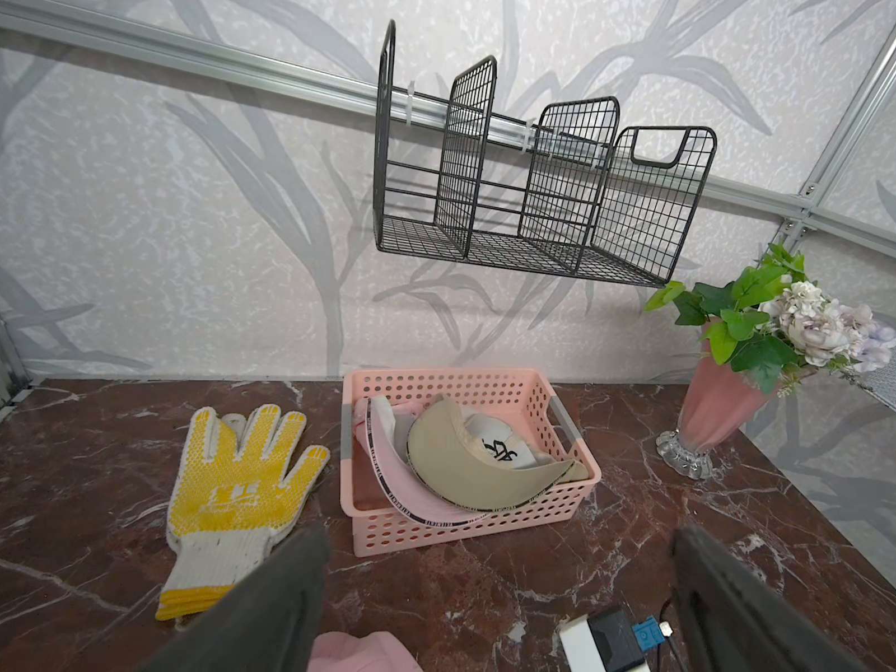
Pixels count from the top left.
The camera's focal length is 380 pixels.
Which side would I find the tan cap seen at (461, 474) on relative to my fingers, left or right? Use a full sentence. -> The tan cap is positioned to the gripper's left.
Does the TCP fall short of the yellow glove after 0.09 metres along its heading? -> Yes.
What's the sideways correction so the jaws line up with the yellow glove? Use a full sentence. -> To be in line with the yellow glove, the fingertips should slide 0.277 metres left.
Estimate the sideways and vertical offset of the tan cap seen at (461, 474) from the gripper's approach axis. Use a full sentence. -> To line the gripper up with the tan cap seen at (461, 474) in its own frame, it should move 0.038 metres left and 0.212 metres down.
